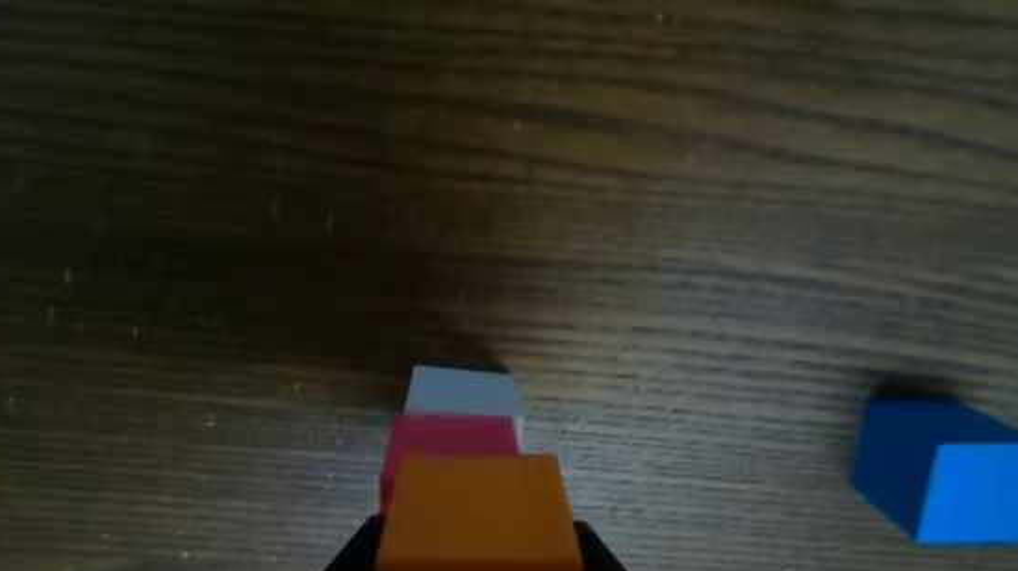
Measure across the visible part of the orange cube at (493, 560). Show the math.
Real size ≈ 2.7 cm
Endpoints: (377, 560), (581, 560)
Size in the image = 581 − 377 = 204 px
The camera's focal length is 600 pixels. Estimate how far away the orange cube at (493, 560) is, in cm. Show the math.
Depth = focal length × real size ÷ size in the image = 600 × 2.7 ÷ 204 = 7.9 cm
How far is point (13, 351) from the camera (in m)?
0.151
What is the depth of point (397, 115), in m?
0.139
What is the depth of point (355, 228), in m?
0.146
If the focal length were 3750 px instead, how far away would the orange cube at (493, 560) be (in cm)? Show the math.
Depth = focal length × real size ÷ size in the image = 3750 × 2.7 ÷ 204 = 49.6 cm
